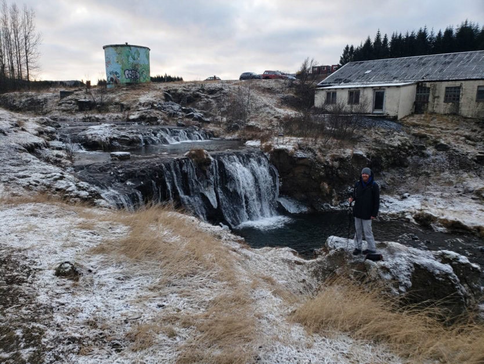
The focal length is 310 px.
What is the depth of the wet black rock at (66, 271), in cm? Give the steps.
Edges: (55, 269), (81, 273)
Actual size: about 37.6 cm
Apparent size = sqrt((81 - 55)^2 + (273 - 269)^2) = 26 px
Depth = focal length * actual size / apparent size = 310 * 37.6 / 26 = 448.3 cm
